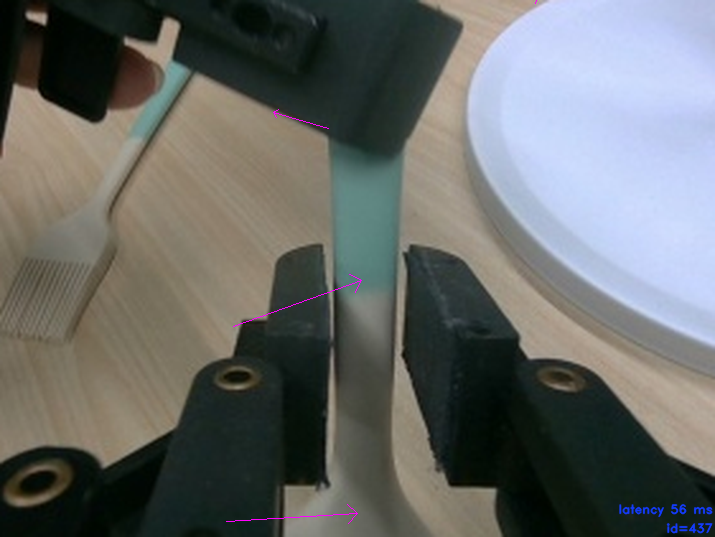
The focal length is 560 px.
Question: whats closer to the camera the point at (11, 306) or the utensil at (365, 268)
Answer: the utensil at (365, 268)

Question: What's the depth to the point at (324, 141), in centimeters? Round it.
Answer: around 23 cm

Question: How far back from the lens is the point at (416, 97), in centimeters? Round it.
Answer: around 7 cm

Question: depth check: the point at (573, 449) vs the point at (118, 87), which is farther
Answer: the point at (118, 87)

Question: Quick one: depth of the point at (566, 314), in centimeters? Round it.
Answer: around 17 cm

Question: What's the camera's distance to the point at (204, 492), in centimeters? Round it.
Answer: around 5 cm

